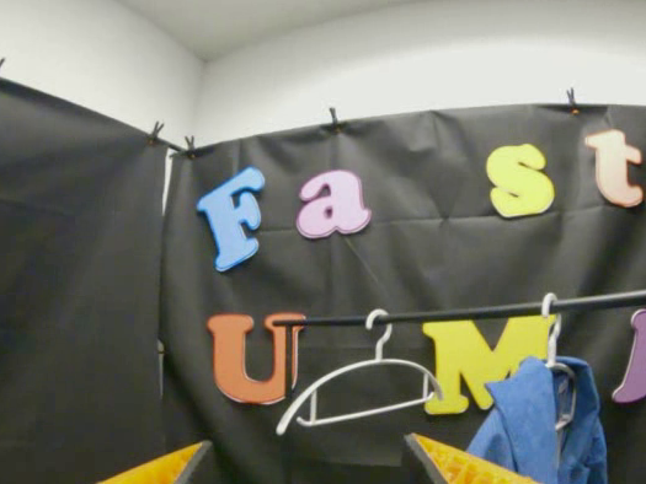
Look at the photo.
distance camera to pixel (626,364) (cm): 73.2
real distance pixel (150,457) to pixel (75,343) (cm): 43.4
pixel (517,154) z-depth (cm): 99.4
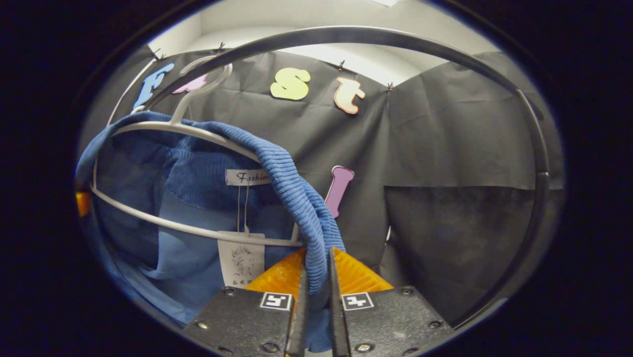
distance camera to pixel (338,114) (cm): 79.1
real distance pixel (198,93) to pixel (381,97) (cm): 112.1
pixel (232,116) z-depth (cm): 60.8
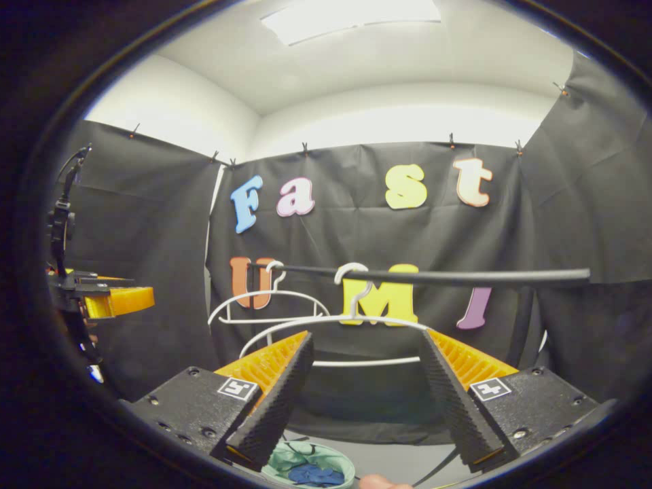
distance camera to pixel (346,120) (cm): 183.8
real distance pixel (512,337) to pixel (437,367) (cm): 94.8
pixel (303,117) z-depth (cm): 206.1
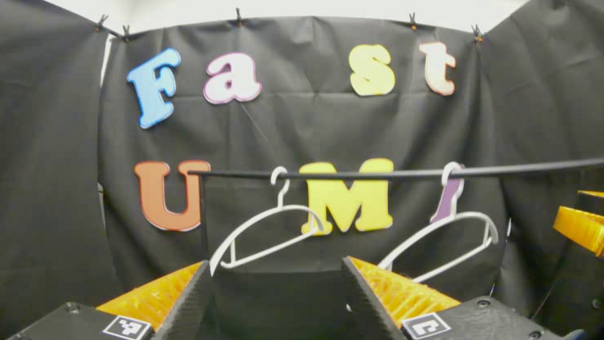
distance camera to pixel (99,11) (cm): 95.4
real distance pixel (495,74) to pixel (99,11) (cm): 225.9
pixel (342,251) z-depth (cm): 85.7
